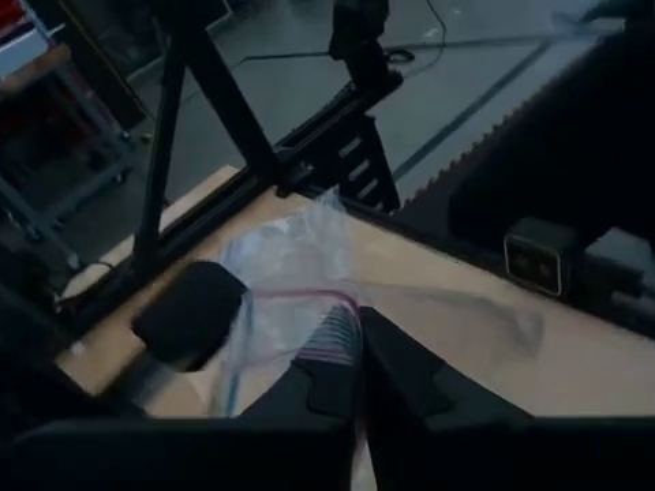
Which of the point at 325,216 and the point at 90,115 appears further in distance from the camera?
the point at 90,115

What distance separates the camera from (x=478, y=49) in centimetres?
244.5

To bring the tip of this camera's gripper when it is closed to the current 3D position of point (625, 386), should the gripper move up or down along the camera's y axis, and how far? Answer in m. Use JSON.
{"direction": "down", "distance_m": 0.064}

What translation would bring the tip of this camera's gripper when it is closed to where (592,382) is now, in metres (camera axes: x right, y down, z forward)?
(0.156, 0.065, 0.163)

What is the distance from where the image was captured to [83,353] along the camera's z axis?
1.742 feet

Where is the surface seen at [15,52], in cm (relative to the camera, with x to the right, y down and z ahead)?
(-149.2, -92.4, 207.2)

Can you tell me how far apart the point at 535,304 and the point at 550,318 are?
0.052ft

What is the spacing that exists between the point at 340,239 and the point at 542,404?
10.35 inches

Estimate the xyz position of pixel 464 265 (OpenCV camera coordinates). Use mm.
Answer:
(119, 17, 386)

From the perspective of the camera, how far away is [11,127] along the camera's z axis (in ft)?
9.337

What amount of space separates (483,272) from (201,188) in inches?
20.45

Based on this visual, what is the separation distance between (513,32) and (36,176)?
3.066 meters

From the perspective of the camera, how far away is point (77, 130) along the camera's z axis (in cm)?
301.9

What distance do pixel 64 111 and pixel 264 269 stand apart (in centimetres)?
314.0

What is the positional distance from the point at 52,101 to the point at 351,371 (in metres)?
3.521

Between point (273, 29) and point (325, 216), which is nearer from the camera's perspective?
point (325, 216)

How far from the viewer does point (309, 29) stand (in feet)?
12.501

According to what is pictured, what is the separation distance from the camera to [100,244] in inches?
99.53

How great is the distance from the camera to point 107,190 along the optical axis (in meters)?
3.088

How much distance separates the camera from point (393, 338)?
0.281ft

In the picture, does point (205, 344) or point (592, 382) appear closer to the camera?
point (205, 344)

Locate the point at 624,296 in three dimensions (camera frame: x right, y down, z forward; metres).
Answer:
(0.195, 0.034, 0.291)

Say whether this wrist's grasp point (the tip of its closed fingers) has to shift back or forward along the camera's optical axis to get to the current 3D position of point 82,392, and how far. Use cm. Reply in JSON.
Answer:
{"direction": "forward", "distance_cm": 5.2}

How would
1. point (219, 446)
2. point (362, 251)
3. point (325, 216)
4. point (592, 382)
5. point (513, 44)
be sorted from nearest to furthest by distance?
point (219, 446) < point (592, 382) < point (362, 251) < point (325, 216) < point (513, 44)

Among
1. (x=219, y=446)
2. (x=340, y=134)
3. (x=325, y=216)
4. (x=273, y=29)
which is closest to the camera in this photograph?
(x=219, y=446)

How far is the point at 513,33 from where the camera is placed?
2.407 m

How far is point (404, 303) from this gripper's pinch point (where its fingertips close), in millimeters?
280
